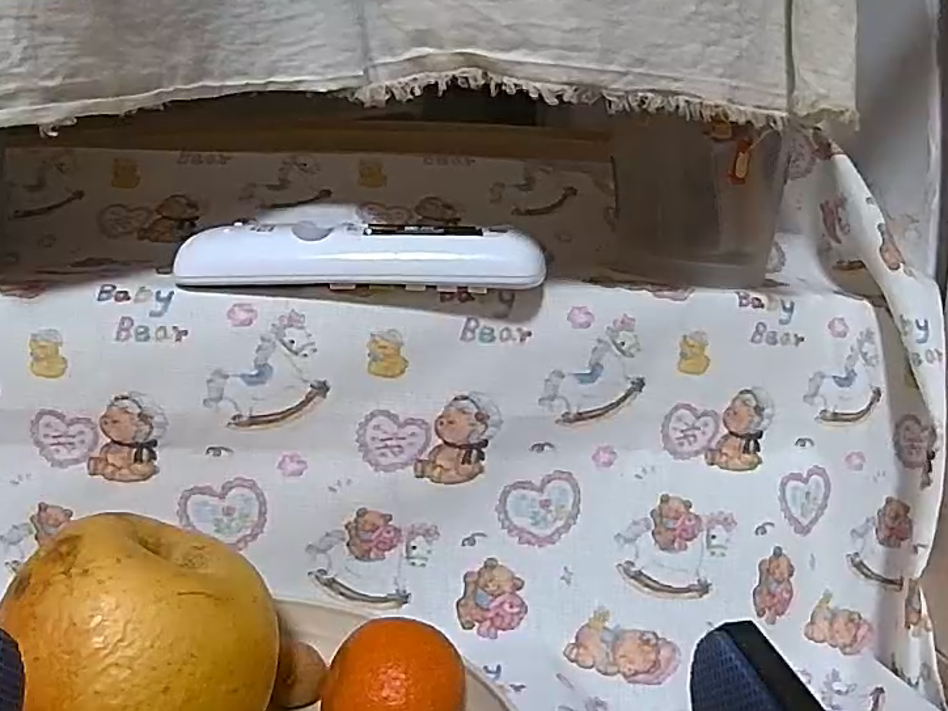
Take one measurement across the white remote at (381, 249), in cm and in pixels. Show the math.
Physical span ≈ 13.7 cm
Edges: (180, 248), (541, 250)
Apparent span = √((541 − 180)² + (250 − 248)²) = 361 px
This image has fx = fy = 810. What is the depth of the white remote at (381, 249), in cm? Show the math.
Depth = focal length × physical span / apparent span = 810 × 13.7 / 361 = 30.7 cm
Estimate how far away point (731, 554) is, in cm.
32.1
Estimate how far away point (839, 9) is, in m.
0.22
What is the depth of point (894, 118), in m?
0.32
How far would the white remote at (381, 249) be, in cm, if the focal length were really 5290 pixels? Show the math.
Depth = focal length × physical span / apparent span = 5290 × 13.7 / 361 = 200.8 cm
